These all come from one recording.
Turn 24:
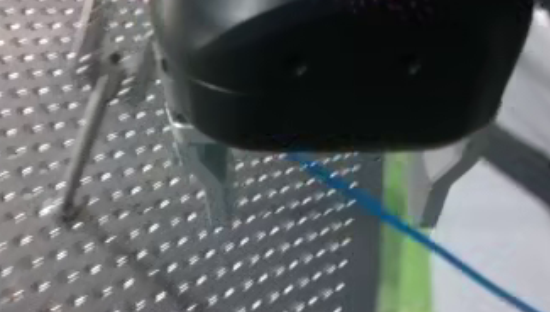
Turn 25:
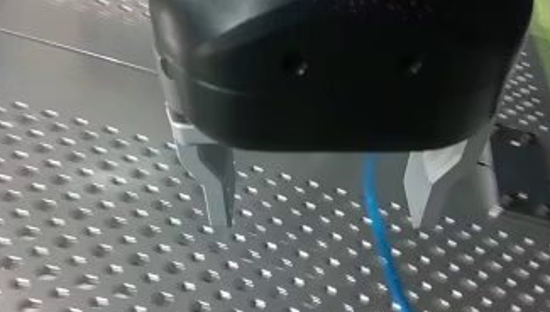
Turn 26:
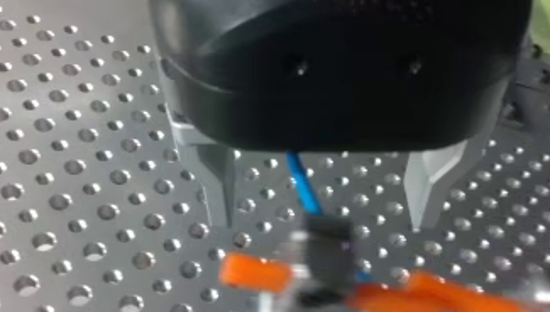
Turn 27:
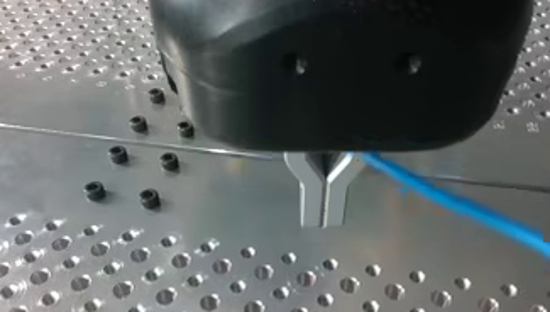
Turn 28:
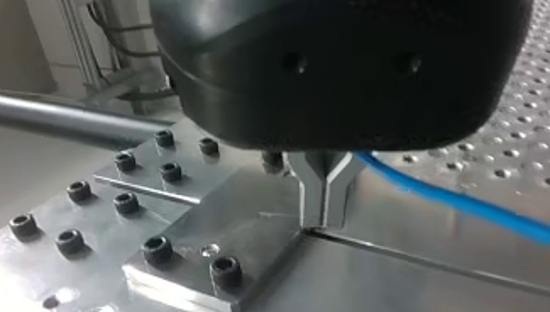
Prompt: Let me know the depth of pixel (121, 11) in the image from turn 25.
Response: roughly 44.0 centimetres

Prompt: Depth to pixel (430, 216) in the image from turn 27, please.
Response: roughly 26.0 centimetres

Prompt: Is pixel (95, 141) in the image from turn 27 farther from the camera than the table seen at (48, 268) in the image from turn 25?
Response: yep

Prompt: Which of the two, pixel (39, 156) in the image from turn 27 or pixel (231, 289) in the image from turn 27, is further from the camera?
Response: pixel (39, 156) in the image from turn 27

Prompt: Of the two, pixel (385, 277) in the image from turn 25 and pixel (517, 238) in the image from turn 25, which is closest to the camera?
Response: pixel (385, 277) in the image from turn 25

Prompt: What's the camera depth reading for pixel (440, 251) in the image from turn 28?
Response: roughly 17.7 centimetres

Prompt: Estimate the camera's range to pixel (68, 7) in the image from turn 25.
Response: roughly 42.7 centimetres

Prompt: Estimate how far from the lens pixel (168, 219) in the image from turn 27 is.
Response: roughly 26.2 centimetres

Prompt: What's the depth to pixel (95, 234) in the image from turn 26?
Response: roughly 22.0 centimetres

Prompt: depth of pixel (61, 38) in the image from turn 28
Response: roughly 245.1 centimetres

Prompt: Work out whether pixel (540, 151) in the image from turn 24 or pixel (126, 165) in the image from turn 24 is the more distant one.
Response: pixel (540, 151) in the image from turn 24

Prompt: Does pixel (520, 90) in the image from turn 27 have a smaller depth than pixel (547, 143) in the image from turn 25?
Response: yep

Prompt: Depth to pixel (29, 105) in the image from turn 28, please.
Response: roughly 44.9 centimetres

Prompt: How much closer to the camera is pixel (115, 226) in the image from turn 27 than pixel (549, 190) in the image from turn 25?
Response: 13.9 centimetres

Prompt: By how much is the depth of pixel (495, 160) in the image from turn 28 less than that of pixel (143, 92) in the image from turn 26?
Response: 4.8 centimetres

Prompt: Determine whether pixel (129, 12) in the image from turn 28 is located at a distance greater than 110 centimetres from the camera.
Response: yep

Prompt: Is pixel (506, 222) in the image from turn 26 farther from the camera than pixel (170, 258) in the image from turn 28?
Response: yep

